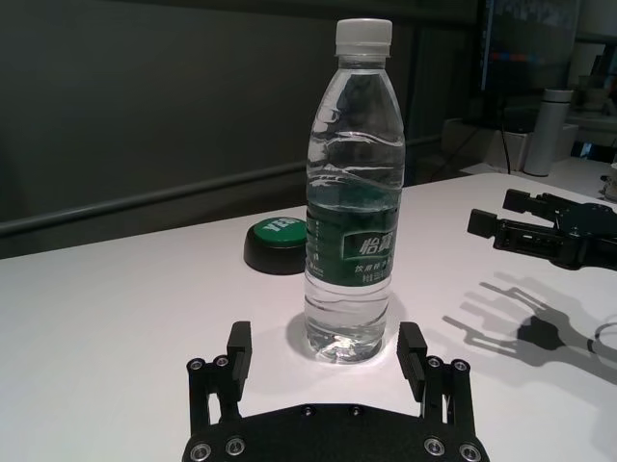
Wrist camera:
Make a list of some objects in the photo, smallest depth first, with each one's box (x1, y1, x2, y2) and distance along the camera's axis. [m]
1. clear plastic water bottle: [305, 19, 405, 362]; 0.227 m
2. green and black button: [244, 218, 307, 275]; 0.392 m
3. white thermos bottle: [523, 90, 573, 176]; 0.971 m
4. computer monitor: [474, 0, 579, 95]; 1.054 m

